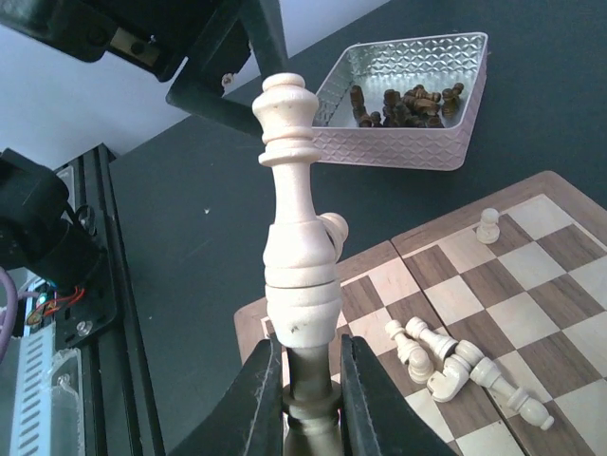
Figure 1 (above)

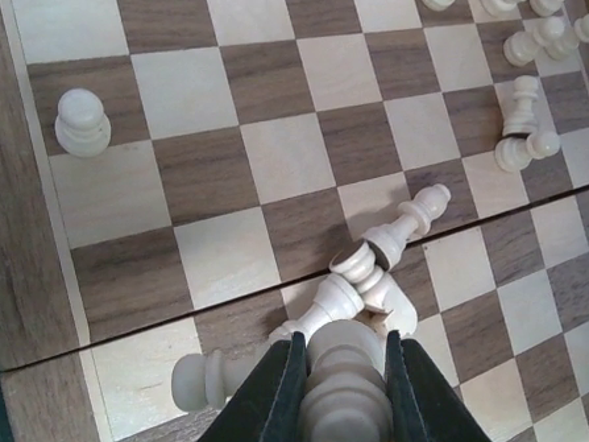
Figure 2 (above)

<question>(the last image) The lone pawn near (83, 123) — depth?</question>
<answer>Approximately 14.4 cm.</answer>
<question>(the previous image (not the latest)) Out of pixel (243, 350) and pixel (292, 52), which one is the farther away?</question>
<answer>Pixel (292, 52).</answer>
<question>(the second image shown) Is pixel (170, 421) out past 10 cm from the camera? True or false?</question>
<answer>True.</answer>
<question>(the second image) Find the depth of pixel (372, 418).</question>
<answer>Approximately 6.4 cm.</answer>
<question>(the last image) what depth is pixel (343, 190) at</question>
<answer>Approximately 19.6 cm.</answer>
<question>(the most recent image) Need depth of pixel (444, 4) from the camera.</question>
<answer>Approximately 21.6 cm.</answer>
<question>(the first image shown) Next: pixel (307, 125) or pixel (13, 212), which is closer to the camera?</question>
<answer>Pixel (307, 125).</answer>
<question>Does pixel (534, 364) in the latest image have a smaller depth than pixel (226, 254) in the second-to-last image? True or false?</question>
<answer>True.</answer>
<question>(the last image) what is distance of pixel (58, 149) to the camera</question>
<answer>Approximately 16.5 cm.</answer>
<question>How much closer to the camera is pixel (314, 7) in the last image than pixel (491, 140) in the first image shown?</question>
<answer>17.2 cm.</answer>
